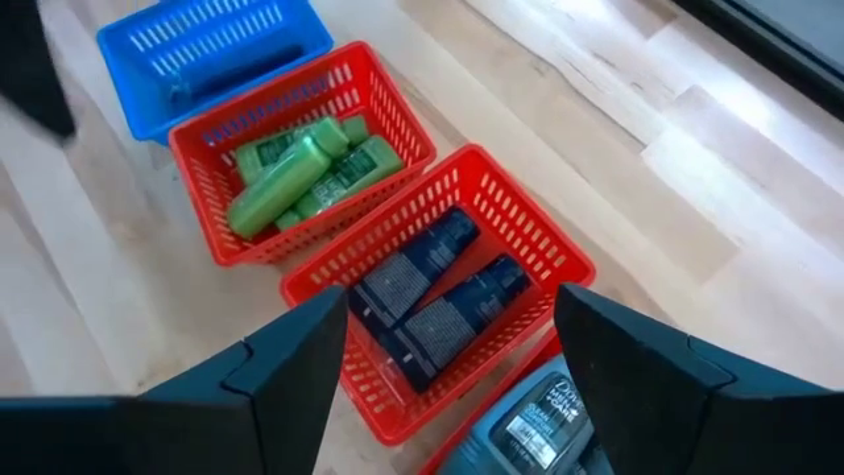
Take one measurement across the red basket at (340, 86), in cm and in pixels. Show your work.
Actual span ≈ 15.1 cm
Edge pixels: (196, 208), (407, 105)
Span in pixels = √((407 - 196)² + (208 - 105)²) = 235 px
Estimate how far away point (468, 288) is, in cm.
27.7
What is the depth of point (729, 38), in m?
0.358
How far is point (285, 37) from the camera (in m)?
0.374
